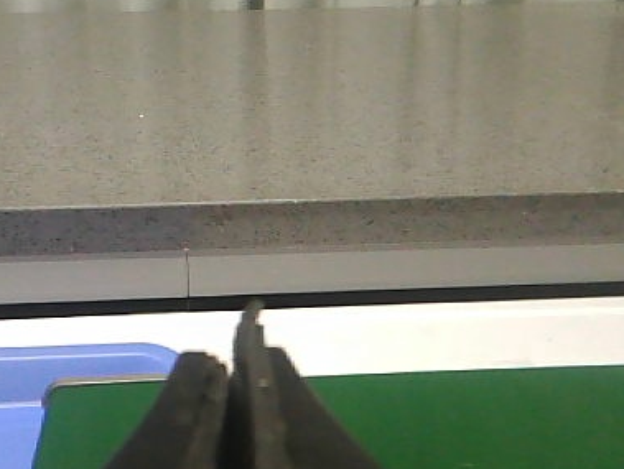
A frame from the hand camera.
Prompt: Which of these two is further from the camera: point (109, 142), point (614, 384)?
Response: Point (109, 142)

